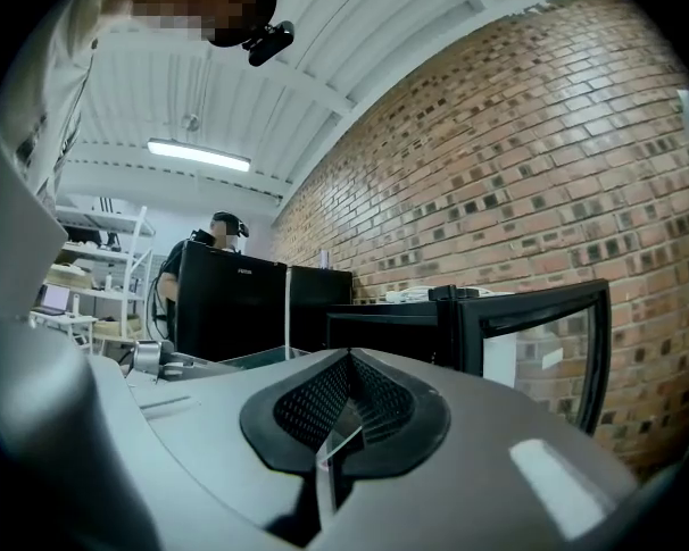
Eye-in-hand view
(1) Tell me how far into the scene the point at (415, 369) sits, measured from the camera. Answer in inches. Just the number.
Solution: 3.2
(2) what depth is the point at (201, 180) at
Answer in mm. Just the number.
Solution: 2111
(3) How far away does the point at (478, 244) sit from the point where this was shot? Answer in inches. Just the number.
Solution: 18.7
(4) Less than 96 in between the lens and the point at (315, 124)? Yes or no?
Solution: Yes.
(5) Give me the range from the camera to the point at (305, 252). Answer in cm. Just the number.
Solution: 159.2
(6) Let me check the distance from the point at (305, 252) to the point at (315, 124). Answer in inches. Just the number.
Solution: 58.1
